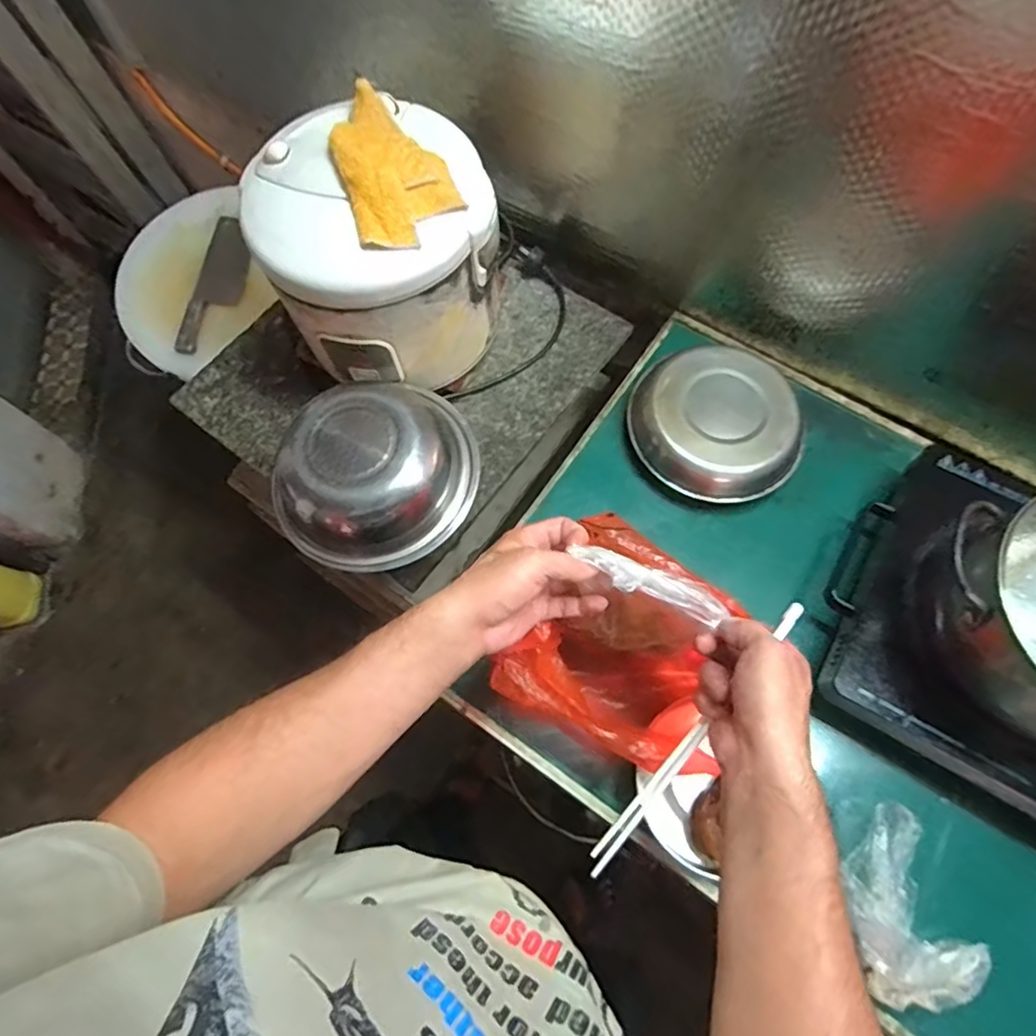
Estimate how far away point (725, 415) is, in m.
0.661
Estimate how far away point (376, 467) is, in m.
0.583
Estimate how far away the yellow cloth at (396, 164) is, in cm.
57.4
